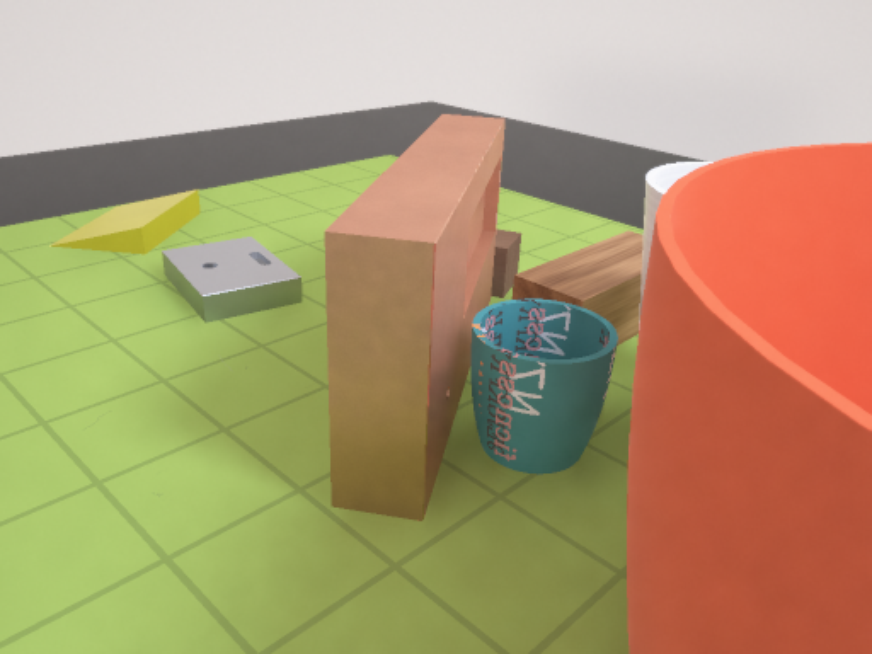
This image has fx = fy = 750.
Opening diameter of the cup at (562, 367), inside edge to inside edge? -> around 5 cm
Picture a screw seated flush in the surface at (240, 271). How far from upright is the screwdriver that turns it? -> around 0 deg
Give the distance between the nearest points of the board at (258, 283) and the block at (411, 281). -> around 7 cm
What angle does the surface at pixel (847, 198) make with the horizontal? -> around 89 deg
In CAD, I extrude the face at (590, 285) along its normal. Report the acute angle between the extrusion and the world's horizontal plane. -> around 89 deg
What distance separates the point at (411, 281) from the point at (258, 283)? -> around 20 cm
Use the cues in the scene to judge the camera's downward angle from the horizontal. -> around 26 deg
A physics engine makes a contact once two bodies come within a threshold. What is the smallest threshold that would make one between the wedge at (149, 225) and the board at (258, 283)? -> around 4 cm
